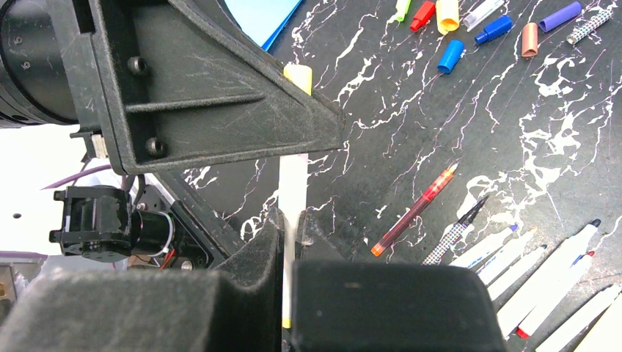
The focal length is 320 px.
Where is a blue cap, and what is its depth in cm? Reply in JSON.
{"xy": [452, 54], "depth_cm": 33.2}
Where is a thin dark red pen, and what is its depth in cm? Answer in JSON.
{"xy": [444, 179], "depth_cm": 31.1}
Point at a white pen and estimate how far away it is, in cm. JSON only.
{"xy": [601, 301], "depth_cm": 23.7}
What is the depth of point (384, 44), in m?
0.387
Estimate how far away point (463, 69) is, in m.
0.335
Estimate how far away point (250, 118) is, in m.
0.123
